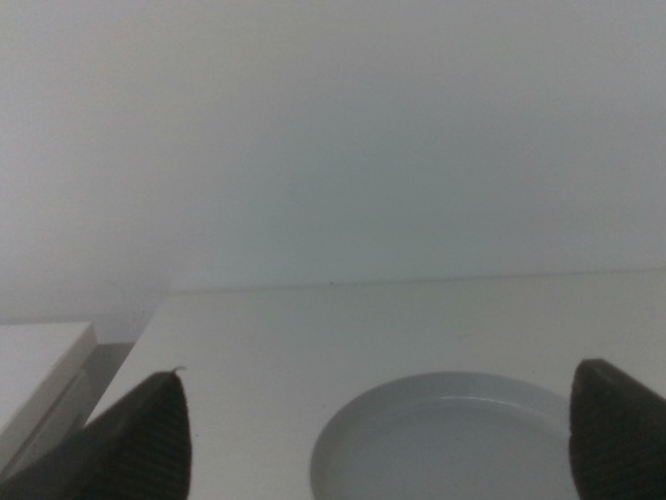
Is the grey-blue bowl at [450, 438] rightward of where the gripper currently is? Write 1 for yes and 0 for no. 1
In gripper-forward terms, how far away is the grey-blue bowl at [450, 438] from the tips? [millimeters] 248 mm
